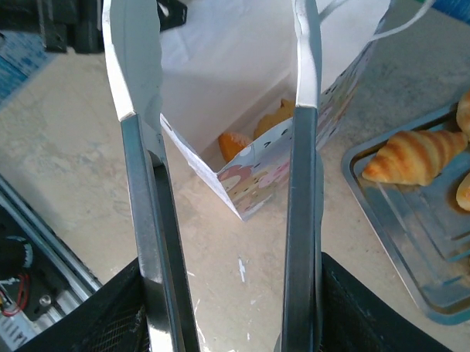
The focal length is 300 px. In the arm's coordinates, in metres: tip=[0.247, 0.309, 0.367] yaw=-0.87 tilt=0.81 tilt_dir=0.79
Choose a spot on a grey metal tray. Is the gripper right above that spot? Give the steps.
Grey metal tray: pixel (426, 235)
Spot straight below the gripper: (261, 267)
Gap right in the image: about 0.231 m
Gap up in the image: about 0.038 m
Image right, in the arm's axes = (cos(yaw), sin(yaw)) = (cos(-0.87), sin(-0.87)) = (0.645, -0.764)
Image up, in the arm's axes = (-sin(yaw), cos(yaw)) = (0.764, 0.645)
Move = gap right * image right + gap up * image up = 0.231 * (0.645, -0.764) + 0.038 * (0.764, 0.645) = (0.178, -0.152) m
Goal = tip + move = (0.247, 0.309) + (0.178, -0.152) = (0.425, 0.157) m
Distance to move = sqrt(0.178^2 + (-0.152)^2) = 0.234 m
Lined up (within 0.02 m)? 0.234 >= 0.02, so no
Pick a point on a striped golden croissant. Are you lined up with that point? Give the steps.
Striped golden croissant: pixel (412, 157)
Spot straight below the gripper: (261, 267)
Gap right in the image: about 0.211 m
Gap up in the image: about 0.139 m
Image right, in the arm's axes = (cos(yaw), sin(yaw)) = (cos(-0.87), sin(-0.87)) = (0.645, -0.764)
Image up, in the arm's axes = (-sin(yaw), cos(yaw)) = (0.764, 0.645)
Move = gap right * image right + gap up * image up = 0.211 * (0.645, -0.764) + 0.139 * (0.764, 0.645) = (0.242, -0.072) m
Goal = tip + move = (0.247, 0.309) + (0.242, -0.072) = (0.489, 0.237) m
Distance to move = sqrt(0.242^2 + (-0.072)^2) = 0.252 m
Lined up (within 0.02 m)? 0.252 >= 0.02, so no
